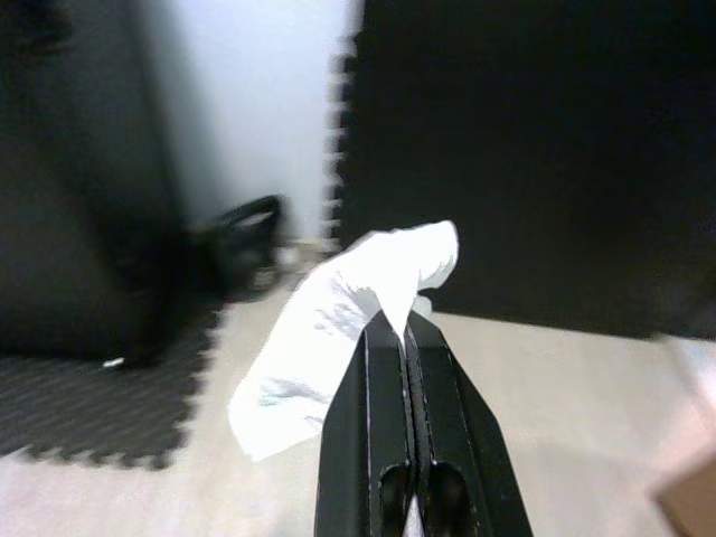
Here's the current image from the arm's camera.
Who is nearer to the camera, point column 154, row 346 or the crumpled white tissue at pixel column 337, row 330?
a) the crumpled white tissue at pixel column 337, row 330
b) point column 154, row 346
a
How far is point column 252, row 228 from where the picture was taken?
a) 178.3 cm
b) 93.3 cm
b
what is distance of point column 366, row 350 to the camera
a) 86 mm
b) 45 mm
a
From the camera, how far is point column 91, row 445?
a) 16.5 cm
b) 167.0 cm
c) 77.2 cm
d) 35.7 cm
c
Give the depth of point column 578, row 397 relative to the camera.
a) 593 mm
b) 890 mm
b
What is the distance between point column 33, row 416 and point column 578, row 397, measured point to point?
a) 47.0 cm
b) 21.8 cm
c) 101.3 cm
c
